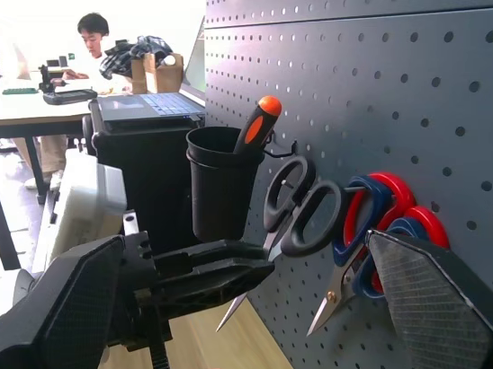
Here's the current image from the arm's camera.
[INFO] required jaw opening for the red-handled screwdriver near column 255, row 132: 2.3 centimeters
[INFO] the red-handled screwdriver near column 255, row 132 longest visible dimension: 5.5 centimeters
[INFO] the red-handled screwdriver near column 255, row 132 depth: 33.0 centimeters
